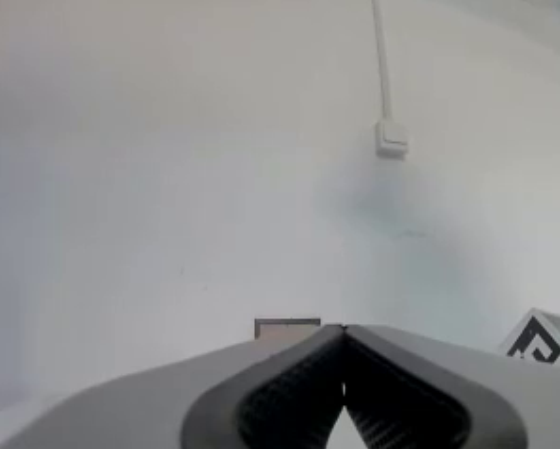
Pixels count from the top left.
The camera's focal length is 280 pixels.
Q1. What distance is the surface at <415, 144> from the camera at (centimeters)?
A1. Around 79.5 centimeters.

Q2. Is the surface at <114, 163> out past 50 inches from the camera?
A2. no

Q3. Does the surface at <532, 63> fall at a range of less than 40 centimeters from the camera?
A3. no

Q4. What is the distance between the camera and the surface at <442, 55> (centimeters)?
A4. Estimated at 86.0 centimeters.

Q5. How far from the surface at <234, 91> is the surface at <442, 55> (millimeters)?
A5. It's about 803 millimeters.

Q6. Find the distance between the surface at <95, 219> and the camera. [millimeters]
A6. I'd estimate 722 millimeters.

